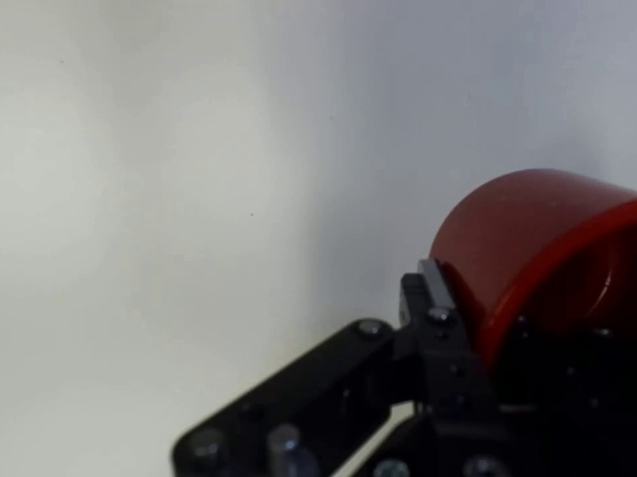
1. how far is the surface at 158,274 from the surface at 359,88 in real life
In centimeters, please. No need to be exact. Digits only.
15
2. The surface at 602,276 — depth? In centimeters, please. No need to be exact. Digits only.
20
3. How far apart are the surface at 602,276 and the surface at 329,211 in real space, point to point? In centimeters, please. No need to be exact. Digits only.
14
